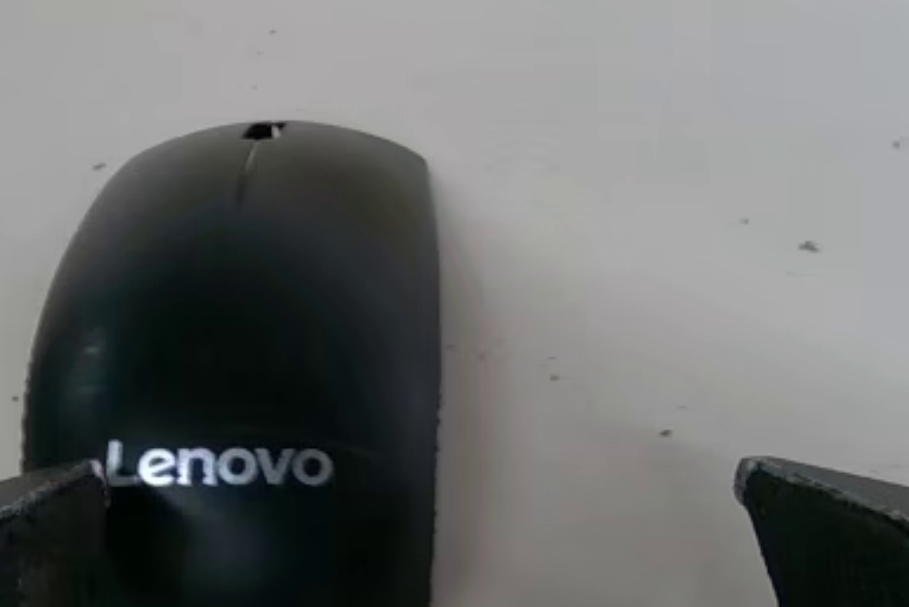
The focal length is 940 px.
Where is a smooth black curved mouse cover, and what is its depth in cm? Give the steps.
Position in the image: (234, 346)
Edges: (27, 425), (435, 442)
Span in the image = √((435 − 27)² + (442 − 425)²) = 408 px
Real span ≈ 5.3 cm
Distance = focal length × real span ÷ span in the image = 940 × 5.3 ÷ 408 = 12.2 cm
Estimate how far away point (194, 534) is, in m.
0.11
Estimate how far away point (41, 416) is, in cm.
12.1
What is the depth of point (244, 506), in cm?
11.0
